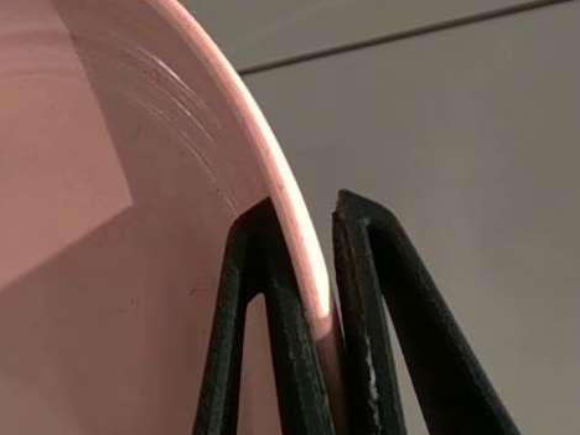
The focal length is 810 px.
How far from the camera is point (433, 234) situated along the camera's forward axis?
0.38 m

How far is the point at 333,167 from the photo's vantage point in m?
0.41

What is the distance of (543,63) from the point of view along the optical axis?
341mm

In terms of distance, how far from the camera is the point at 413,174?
1.267 feet

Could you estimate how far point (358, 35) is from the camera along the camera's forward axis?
1.318 feet

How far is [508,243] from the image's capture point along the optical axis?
0.36 m

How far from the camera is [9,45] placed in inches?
6.56

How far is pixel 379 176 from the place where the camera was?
398 mm

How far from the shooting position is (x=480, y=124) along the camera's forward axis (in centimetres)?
36.2
